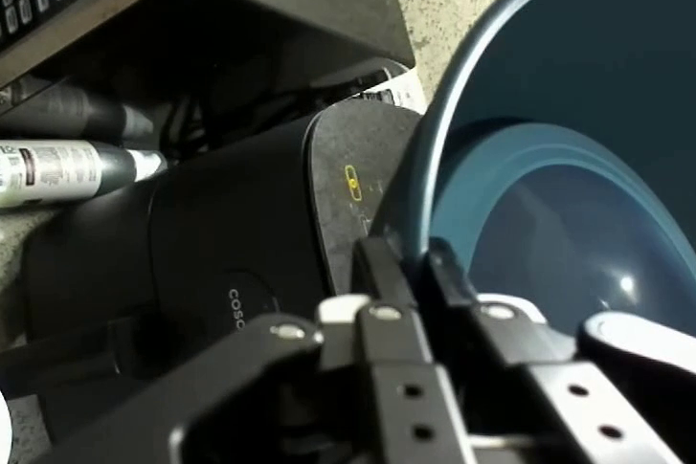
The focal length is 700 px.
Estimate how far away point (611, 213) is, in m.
0.263
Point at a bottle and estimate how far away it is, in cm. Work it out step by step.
Position in the image: (36, 173)
Opposite edges: (47, 141), (47, 202)
Size in the image = 202 - 141 = 61 px
Actual size: about 4.9 cm
Depth = focal length * actual size / size in the image = 700 * 4.9 / 61 = 56.2 cm
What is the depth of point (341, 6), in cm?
53.7
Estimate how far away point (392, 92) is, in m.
0.652
